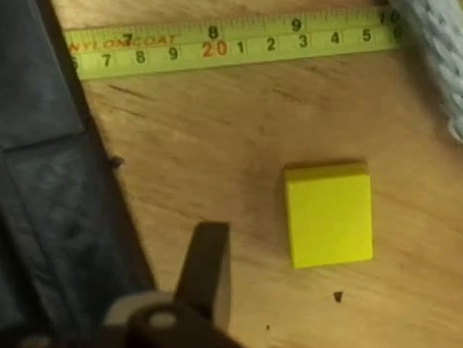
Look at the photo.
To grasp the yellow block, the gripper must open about 3 cm.
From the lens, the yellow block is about 23 cm away.
